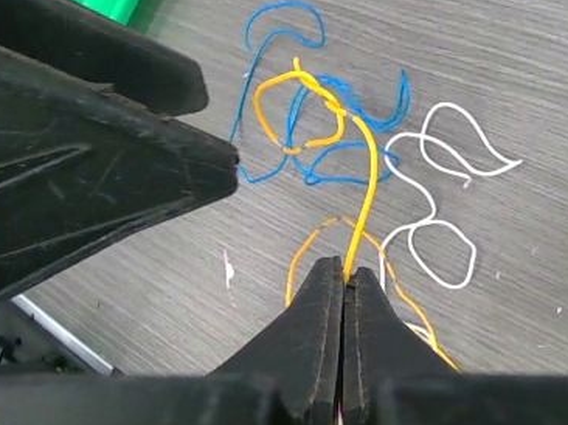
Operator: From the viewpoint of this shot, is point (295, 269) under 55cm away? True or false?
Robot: True.
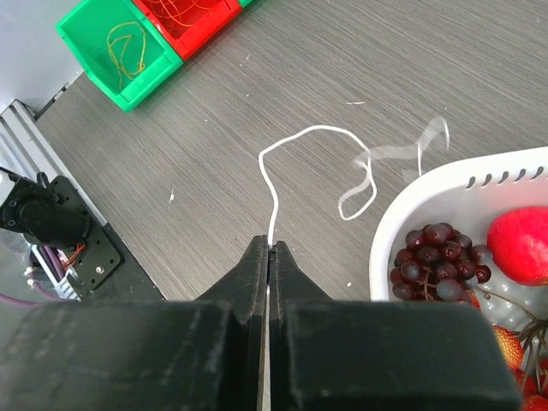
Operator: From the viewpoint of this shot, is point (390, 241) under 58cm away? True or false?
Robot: True.
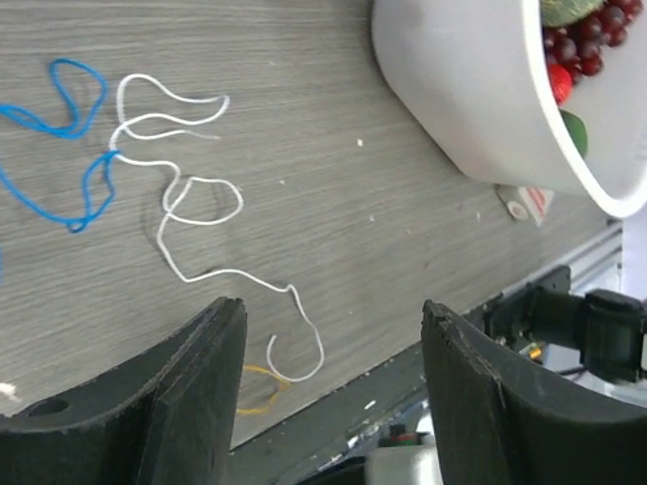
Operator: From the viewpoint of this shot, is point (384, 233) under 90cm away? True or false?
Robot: True.
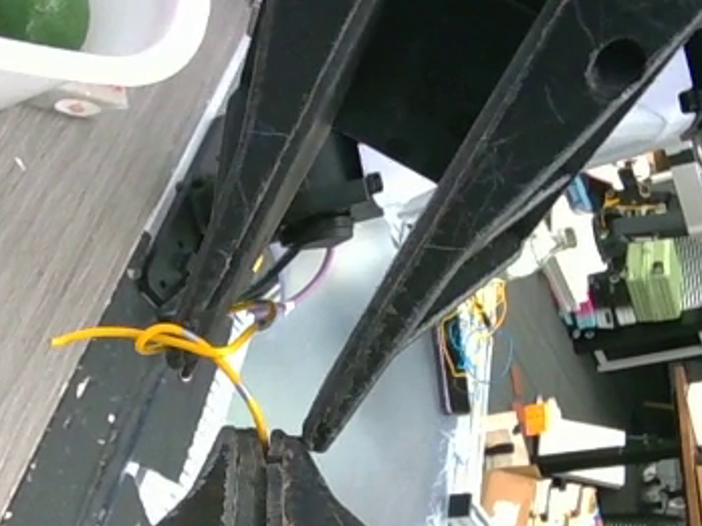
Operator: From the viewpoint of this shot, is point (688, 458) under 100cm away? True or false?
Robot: False.
